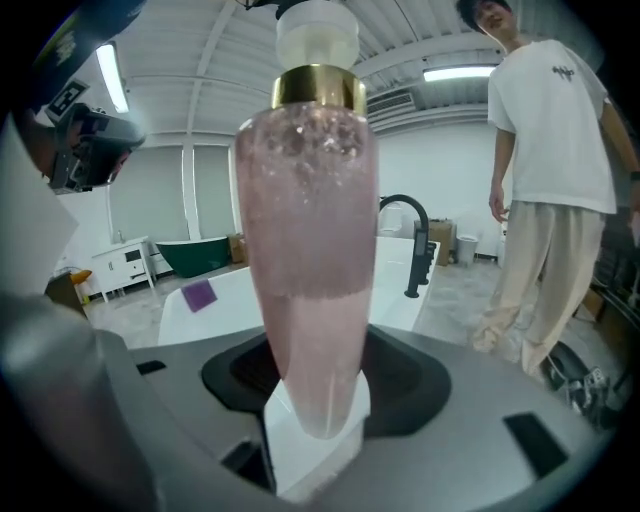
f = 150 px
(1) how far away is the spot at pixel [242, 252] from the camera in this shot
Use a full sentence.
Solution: By my estimate, the spot at pixel [242, 252] is 7.9 feet from the camera.
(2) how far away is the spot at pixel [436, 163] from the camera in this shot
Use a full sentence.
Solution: By my estimate, the spot at pixel [436, 163] is 7.0 feet from the camera.
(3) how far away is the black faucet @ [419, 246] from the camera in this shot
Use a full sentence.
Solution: By my estimate, the black faucet @ [419, 246] is 1.1 feet from the camera.
